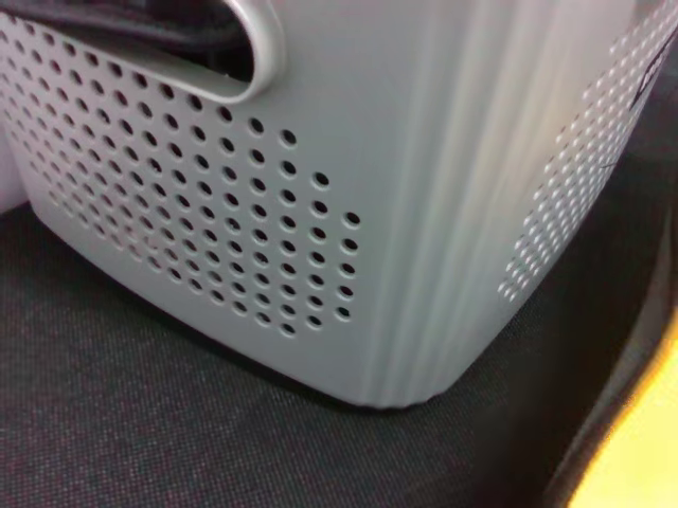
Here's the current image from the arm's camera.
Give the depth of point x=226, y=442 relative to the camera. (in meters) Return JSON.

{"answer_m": 0.241}

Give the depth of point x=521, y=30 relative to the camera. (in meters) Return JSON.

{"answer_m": 0.142}

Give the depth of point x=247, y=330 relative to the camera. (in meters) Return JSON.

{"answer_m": 0.249}

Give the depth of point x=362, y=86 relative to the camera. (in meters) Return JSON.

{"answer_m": 0.155}

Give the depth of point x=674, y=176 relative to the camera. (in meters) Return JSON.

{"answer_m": 0.399}

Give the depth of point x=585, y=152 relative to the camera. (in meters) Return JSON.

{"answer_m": 0.227}

